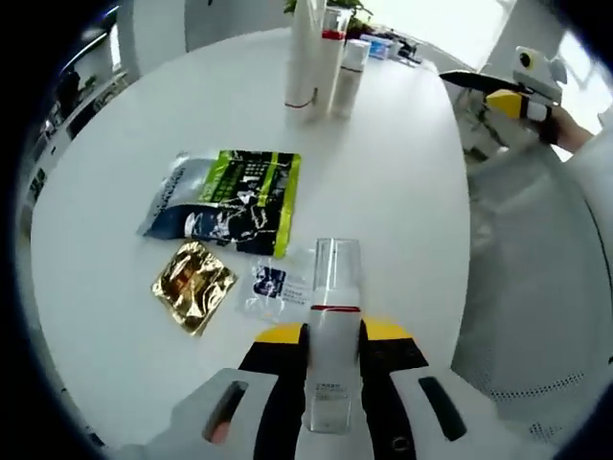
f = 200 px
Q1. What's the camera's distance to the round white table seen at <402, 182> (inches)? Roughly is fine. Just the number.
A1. 9

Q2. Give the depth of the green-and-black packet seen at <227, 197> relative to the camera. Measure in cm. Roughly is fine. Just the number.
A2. 17

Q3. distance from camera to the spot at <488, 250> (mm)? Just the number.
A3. 203

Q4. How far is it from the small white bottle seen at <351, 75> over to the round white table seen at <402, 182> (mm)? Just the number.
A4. 152

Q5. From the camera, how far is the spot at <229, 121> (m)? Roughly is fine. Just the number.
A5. 0.23

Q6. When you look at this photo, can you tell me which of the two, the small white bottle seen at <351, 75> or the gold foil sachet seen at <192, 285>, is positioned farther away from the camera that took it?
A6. small white bottle

